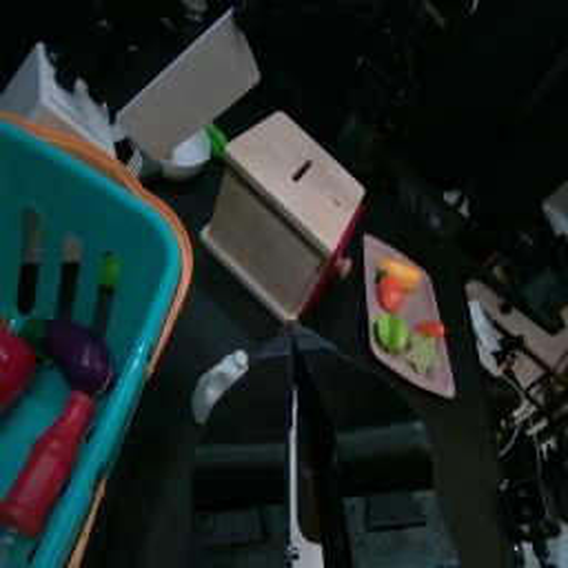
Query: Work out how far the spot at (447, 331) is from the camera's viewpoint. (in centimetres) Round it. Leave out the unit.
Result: 57
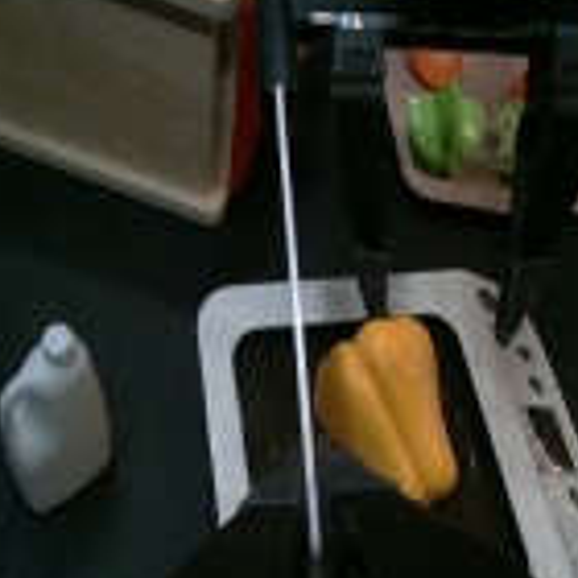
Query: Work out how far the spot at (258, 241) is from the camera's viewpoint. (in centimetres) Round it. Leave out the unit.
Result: 36
